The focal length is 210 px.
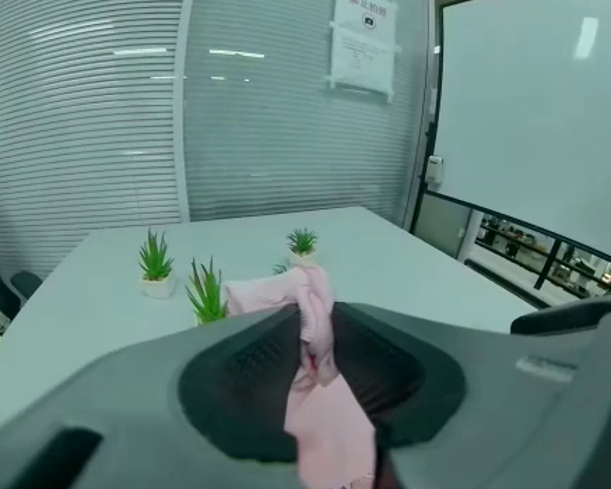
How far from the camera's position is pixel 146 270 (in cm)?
33.0

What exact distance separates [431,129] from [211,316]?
3.386ft

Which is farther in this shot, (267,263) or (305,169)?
(305,169)

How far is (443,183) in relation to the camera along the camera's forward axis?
79.0 centimetres

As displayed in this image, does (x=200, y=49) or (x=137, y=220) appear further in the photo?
(x=137, y=220)

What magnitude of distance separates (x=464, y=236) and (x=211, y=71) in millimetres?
2180

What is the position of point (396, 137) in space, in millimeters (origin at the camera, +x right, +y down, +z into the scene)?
(447, -508, 887)

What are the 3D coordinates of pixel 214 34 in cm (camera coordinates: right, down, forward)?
(-30.7, -66.0, 44.2)

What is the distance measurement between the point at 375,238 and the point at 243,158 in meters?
0.521

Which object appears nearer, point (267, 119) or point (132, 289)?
point (132, 289)

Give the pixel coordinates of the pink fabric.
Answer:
(326,408)

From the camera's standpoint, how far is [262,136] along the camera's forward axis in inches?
26.52

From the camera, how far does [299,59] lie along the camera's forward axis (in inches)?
22.65

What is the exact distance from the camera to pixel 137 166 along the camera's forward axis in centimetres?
56.4

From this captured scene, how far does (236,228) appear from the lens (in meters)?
0.632

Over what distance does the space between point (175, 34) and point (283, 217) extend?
0.719 m

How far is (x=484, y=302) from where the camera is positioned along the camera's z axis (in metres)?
0.365

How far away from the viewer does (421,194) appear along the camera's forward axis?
90.5 centimetres
